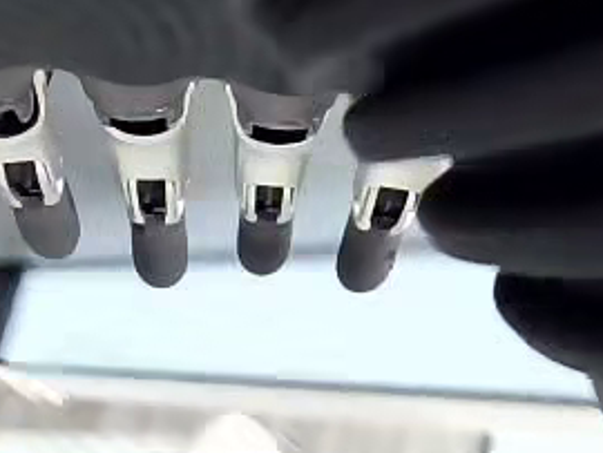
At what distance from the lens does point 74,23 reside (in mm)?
101

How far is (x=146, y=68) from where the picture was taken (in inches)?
4.22

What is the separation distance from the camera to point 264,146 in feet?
0.529

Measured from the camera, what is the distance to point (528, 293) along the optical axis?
0.091 metres

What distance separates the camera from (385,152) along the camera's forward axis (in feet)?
0.307

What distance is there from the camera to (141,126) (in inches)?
6.37

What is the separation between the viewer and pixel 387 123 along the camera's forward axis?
0.296 ft

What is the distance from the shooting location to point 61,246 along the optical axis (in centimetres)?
18.8

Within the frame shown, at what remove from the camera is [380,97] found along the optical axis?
91 mm
